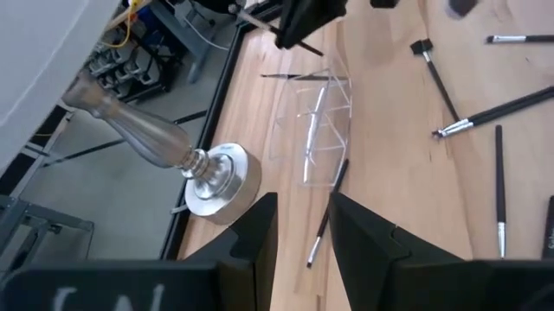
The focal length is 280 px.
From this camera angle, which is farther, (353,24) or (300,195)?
(353,24)

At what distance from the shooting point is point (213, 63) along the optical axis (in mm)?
2658

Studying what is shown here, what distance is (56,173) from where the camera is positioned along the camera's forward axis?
3.40m

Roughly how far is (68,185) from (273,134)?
345.1 centimetres

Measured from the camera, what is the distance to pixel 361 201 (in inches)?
12.72

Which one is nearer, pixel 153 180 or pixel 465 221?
pixel 465 221

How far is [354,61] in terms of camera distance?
0.45 m

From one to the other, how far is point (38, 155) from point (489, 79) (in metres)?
4.98

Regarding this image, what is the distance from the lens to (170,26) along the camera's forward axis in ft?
8.45

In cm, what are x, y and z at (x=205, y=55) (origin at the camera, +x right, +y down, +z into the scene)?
(-74.9, -104.2, 283.8)

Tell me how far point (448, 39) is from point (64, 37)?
0.42 meters

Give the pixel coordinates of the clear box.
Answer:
(316, 117)

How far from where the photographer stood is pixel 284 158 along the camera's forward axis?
1.376 feet

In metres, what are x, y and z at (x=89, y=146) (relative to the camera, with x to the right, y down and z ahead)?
(-2.249, -0.139, 3.293)

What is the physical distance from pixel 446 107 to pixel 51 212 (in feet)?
8.98

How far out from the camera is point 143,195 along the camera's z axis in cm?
215.9

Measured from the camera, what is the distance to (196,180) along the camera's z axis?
1.348 feet
